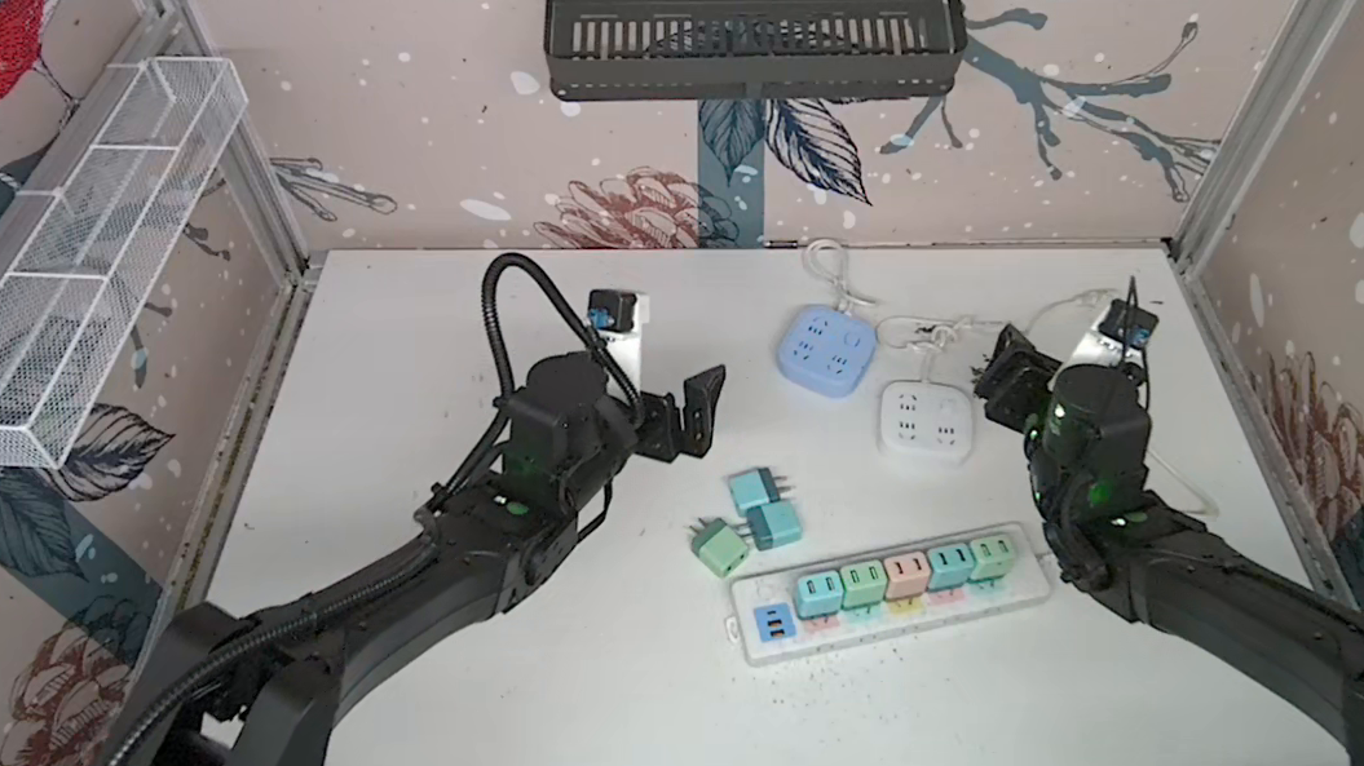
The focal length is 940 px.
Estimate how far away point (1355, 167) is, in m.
0.95
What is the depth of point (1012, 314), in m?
1.15
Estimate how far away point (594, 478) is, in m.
0.71
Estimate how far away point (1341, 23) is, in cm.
98.0
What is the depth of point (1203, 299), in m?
1.25
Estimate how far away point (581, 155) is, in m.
1.17
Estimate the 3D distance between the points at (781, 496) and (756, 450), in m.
0.07
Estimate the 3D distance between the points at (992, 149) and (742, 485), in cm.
53.2
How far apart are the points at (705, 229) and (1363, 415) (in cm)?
76.1
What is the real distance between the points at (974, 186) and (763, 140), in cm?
28.4
